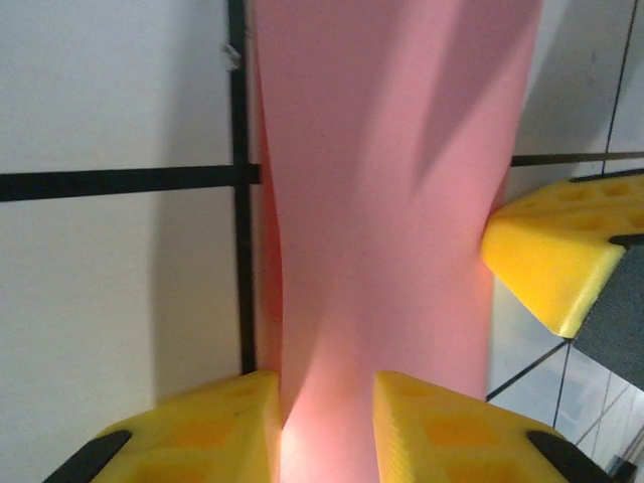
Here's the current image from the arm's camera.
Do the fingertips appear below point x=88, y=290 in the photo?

yes

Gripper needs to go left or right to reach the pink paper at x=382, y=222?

right

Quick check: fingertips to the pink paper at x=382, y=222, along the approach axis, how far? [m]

0.028 m

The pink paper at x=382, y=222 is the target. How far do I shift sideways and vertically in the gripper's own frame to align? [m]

right 0.015 m / up 0.030 m

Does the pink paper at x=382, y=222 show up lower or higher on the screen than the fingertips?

higher

